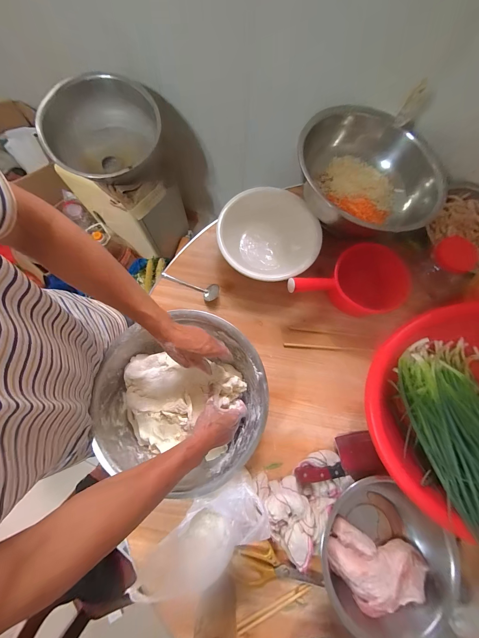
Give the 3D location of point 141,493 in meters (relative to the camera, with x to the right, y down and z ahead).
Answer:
(-0.145, 0.258, 0.359)

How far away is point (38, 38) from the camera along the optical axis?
0.57 m

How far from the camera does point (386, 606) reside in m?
0.47

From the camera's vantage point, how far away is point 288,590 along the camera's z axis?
1.706ft

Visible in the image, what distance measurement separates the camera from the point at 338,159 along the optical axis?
27.68 inches

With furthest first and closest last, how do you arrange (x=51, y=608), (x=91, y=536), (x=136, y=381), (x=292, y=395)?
(x=51, y=608)
(x=292, y=395)
(x=136, y=381)
(x=91, y=536)

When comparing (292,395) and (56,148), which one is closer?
(292,395)

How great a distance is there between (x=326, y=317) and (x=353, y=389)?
19.8 cm

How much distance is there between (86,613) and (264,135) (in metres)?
1.49

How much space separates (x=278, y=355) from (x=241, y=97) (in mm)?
600

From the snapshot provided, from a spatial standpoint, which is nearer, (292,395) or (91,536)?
(91,536)

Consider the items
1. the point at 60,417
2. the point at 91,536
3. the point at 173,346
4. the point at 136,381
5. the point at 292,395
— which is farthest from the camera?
the point at 292,395

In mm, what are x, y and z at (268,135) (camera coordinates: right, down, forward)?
(81, -509, 671)

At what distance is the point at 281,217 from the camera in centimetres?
63.4

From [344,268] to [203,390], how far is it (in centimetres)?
48.5

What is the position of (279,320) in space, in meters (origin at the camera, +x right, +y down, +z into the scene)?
(0.111, 0.005, 0.664)

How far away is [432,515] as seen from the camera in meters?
0.44

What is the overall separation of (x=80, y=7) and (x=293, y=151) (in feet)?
1.77

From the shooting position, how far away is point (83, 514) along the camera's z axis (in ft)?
1.02

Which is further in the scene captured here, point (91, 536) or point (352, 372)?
point (352, 372)

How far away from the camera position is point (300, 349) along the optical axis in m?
0.65

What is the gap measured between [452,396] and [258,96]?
80.1 centimetres

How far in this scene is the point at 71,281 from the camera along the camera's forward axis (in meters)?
0.36
